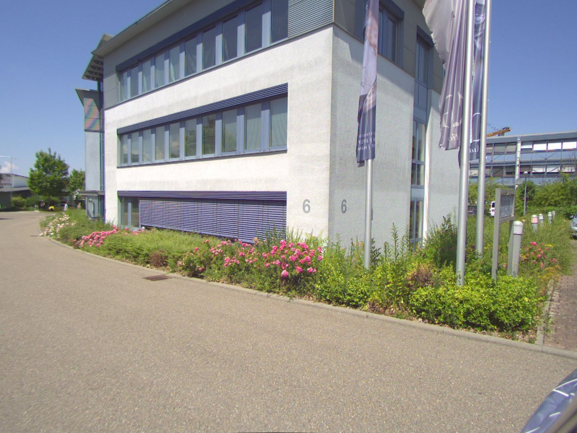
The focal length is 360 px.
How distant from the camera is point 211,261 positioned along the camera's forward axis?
8206 millimetres

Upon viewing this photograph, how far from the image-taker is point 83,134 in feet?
86.1

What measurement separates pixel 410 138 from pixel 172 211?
407 inches

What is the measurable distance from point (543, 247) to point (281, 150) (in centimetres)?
711

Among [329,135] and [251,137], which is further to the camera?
[251,137]

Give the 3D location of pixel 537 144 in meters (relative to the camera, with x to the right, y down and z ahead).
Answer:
(32.34, -9.04, 47.55)

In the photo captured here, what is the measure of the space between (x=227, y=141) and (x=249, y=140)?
1.43 meters

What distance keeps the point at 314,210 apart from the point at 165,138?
895 centimetres

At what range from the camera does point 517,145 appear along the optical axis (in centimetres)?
5392

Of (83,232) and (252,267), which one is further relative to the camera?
(83,232)

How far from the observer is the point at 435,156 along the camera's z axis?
16029mm

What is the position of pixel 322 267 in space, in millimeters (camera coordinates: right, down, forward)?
(660, 971, 7124)

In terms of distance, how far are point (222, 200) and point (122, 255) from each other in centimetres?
416

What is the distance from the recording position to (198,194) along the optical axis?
1416 centimetres

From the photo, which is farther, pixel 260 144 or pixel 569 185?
pixel 569 185

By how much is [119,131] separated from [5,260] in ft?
34.6

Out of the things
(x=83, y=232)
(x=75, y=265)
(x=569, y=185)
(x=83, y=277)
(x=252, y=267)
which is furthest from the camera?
(x=569, y=185)

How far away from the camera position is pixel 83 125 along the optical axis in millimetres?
26248

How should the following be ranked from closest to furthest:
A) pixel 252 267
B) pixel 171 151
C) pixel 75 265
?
pixel 252 267
pixel 75 265
pixel 171 151

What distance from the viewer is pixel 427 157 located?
1578 centimetres

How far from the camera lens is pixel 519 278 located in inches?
267

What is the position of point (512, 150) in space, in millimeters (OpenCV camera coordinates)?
(30150, -8623, 49238)

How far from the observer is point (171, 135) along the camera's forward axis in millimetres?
17426
